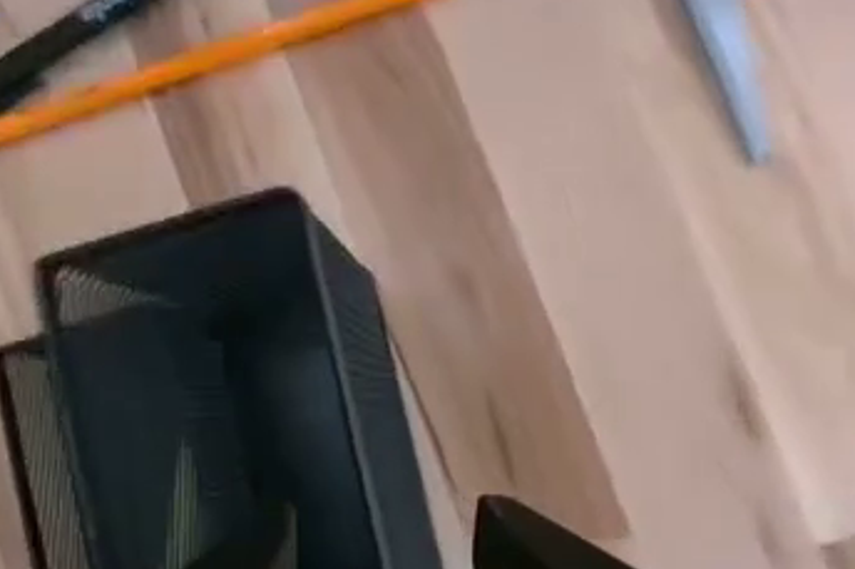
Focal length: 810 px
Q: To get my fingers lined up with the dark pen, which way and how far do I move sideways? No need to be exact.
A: 4 inches to the left or so.
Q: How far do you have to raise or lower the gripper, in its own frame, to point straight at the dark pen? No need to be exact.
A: That's 2 inches up, gripper frame.
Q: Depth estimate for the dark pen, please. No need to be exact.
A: Roughly 10 inches from the viewpoint.
